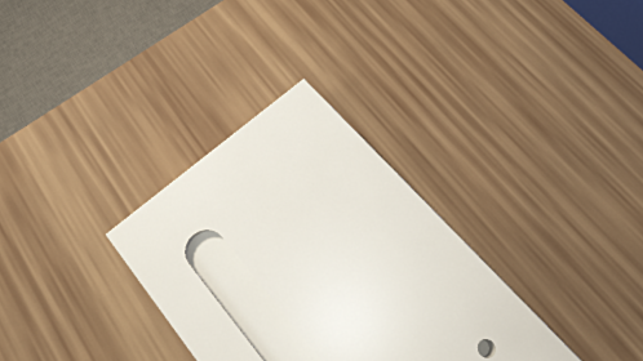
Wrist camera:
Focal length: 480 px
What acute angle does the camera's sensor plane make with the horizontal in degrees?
18
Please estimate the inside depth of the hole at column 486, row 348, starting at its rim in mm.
12
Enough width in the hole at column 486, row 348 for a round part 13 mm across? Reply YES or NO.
NO
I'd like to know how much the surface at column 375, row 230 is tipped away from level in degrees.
0
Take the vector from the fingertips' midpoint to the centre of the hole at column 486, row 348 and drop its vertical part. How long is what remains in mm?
77
